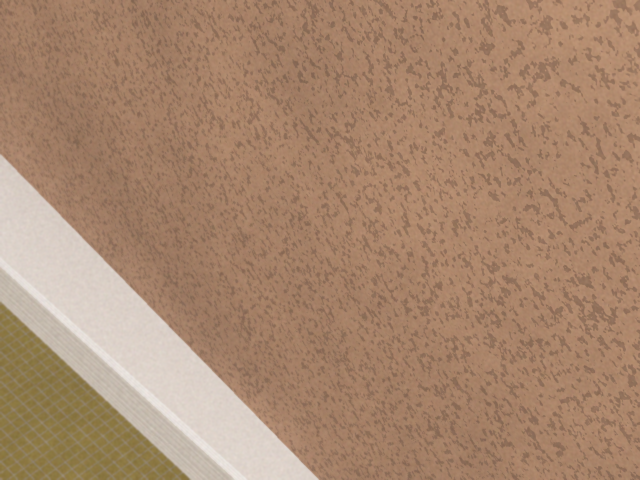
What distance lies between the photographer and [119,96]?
1.193 feet

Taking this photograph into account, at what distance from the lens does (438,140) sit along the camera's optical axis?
9.48 inches

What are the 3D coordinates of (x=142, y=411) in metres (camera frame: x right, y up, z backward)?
(-0.061, -0.059, -0.413)

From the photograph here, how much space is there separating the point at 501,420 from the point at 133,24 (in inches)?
5.88

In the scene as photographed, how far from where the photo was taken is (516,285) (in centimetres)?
24.2

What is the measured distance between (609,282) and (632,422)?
32 millimetres

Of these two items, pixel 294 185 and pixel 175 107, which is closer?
pixel 294 185

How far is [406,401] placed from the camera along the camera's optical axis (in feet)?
1.00

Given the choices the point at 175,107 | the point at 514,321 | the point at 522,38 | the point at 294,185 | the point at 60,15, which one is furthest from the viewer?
the point at 60,15

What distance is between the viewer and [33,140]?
451 millimetres

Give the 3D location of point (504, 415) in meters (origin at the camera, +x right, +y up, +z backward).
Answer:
(0.041, -0.039, -0.269)

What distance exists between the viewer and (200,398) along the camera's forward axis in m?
0.40

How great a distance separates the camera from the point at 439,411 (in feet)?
0.96

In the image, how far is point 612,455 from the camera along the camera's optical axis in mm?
243

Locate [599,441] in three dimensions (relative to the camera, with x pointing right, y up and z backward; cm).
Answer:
(5.7, -4.1, -24.4)

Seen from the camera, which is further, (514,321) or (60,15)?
(60,15)

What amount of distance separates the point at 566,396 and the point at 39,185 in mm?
281

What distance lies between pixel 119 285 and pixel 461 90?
23.9 centimetres

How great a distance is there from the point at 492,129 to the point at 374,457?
0.14 metres

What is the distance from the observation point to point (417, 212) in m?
0.26

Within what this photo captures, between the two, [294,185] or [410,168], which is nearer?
[410,168]

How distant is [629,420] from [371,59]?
0.09 metres

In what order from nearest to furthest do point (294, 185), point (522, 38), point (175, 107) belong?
point (522, 38) → point (294, 185) → point (175, 107)
